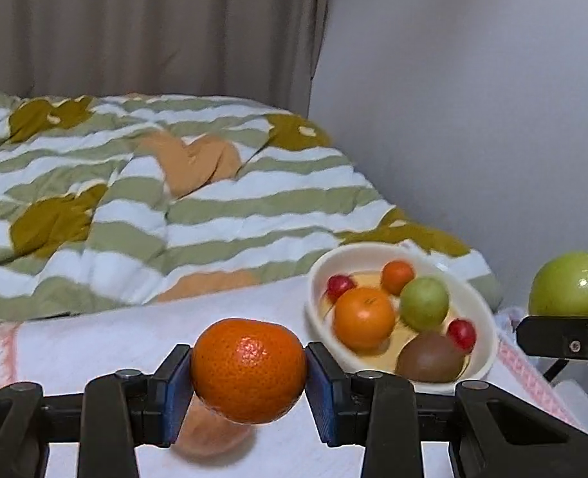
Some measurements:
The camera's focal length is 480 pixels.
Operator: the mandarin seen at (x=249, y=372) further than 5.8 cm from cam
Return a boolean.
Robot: true
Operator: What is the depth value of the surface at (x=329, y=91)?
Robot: ~144.6 cm
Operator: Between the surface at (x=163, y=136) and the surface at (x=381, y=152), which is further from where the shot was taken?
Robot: the surface at (x=381, y=152)
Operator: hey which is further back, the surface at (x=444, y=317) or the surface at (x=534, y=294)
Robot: the surface at (x=444, y=317)
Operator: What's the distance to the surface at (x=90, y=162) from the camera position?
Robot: ~92.3 cm
